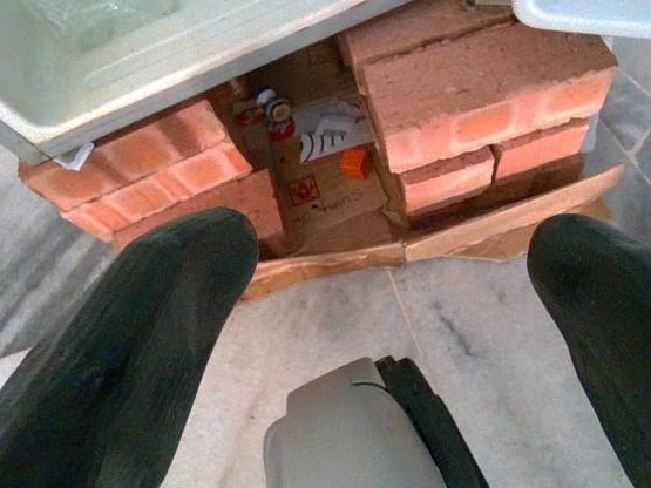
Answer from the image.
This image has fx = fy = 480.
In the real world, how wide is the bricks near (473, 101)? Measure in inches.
3.9
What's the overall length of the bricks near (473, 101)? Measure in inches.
7.9
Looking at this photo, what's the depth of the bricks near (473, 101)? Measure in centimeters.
39.1
